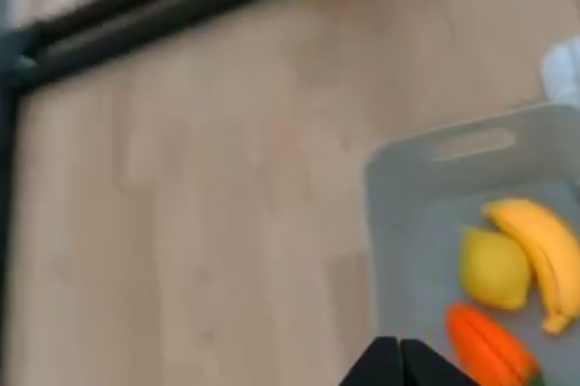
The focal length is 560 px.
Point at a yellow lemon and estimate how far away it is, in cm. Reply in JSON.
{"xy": [493, 267], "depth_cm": 32.8}
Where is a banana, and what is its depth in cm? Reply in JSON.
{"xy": [548, 258], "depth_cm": 32.2}
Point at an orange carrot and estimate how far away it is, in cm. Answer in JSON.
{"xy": [490, 352], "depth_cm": 32.0}
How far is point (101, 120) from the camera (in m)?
0.52
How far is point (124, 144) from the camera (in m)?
0.50
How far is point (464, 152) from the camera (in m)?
0.34
